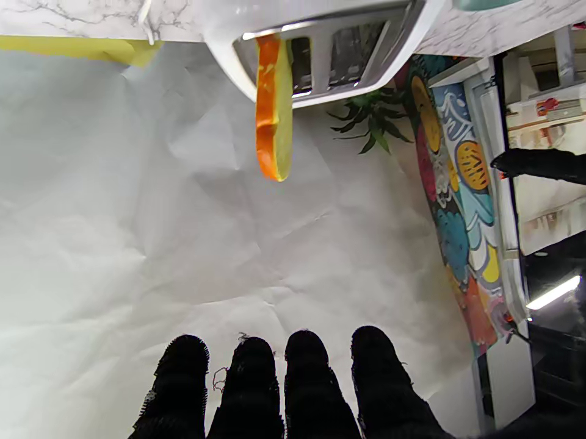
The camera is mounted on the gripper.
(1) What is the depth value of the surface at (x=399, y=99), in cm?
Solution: Approx. 112.3 cm.
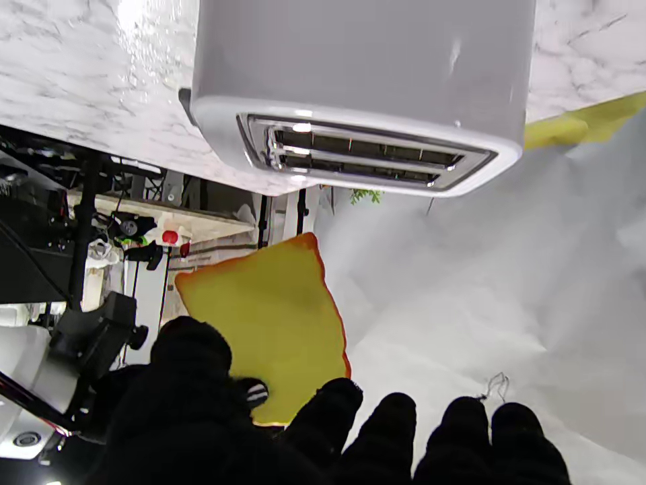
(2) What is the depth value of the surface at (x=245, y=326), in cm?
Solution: Approx. 27.5 cm.
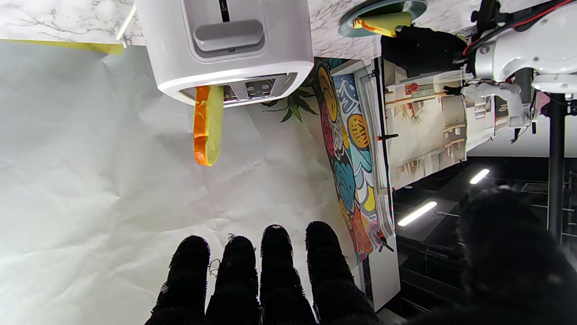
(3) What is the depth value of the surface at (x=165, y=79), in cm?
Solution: Approx. 18.1 cm.
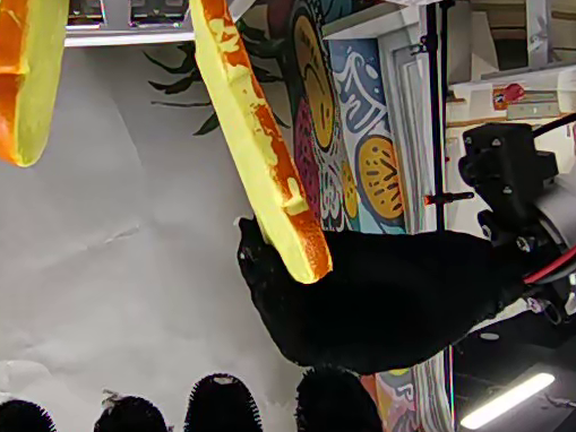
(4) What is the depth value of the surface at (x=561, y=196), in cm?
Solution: Approx. 34.7 cm.
